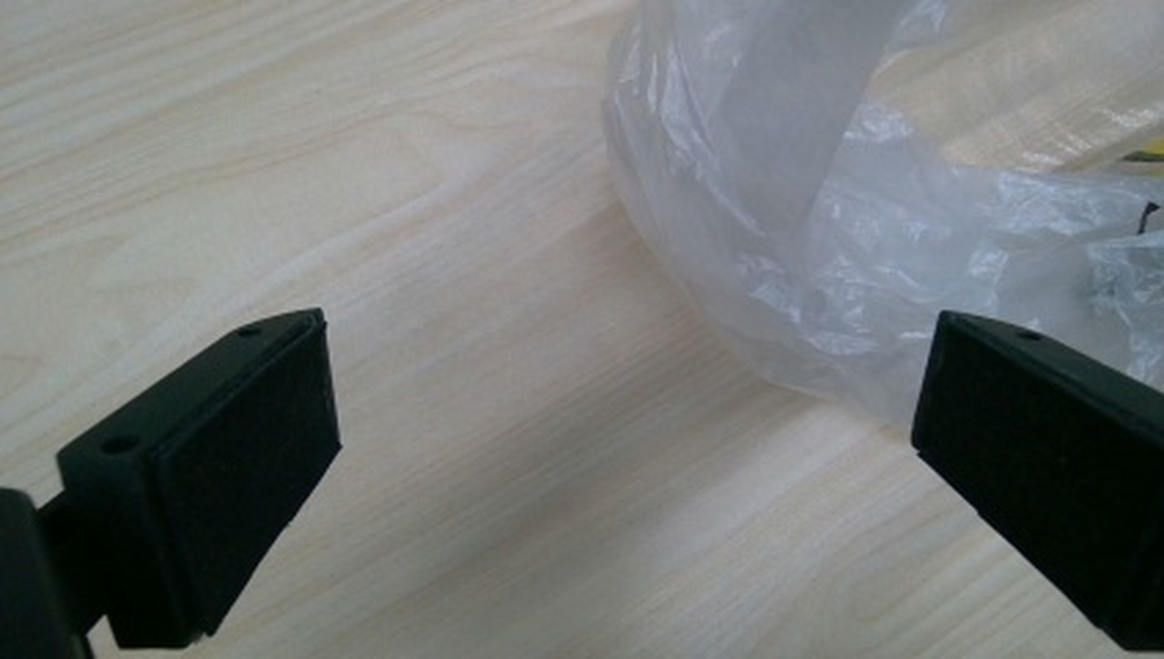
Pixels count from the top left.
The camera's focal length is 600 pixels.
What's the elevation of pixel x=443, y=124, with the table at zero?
0.000 meters

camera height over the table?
0.159 meters

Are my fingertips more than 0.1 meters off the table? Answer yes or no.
no

